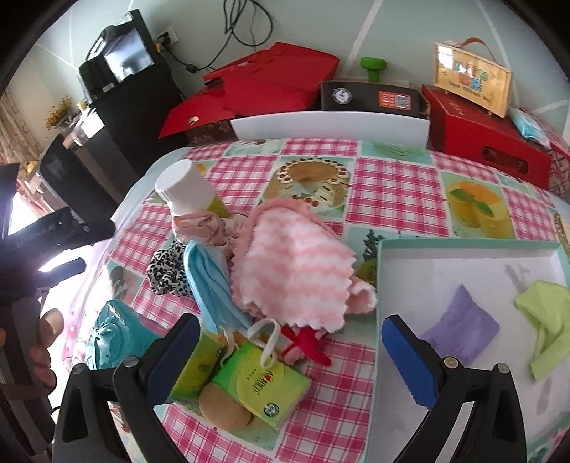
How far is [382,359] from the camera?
15.2cm

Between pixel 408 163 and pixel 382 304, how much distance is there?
21.6 cm

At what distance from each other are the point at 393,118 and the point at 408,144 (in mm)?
57

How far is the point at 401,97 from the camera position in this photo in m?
0.276

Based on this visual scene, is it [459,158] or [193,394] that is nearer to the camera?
[193,394]

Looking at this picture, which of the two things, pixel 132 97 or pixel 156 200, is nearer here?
pixel 156 200

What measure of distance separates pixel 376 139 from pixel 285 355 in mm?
378

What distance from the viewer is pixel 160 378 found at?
63 millimetres

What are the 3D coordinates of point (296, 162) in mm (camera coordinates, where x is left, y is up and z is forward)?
(-11, 135, 314)

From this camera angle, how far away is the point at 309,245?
0.630ft

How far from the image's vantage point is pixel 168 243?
0.941ft

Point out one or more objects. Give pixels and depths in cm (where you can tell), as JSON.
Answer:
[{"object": "lime-green cloth", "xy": [549, 321]}, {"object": "white board", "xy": [331, 126], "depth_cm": 35.6}, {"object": "black box", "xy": [371, 96], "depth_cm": 29.3}, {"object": "pink-and-white striped cloth", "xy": [296, 264], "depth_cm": 19.3}, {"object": "blue cloth", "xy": [210, 285], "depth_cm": 16.1}, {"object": "leopard-print scrunchie", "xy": [167, 271], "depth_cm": 19.6}]

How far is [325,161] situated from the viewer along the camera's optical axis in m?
0.300

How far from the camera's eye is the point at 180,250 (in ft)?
0.767

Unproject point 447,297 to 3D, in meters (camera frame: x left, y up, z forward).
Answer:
(-0.148, -0.043, 0.163)

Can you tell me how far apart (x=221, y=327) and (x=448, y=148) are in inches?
18.67

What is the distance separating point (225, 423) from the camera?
0.139 metres

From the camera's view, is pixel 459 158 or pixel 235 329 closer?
pixel 235 329
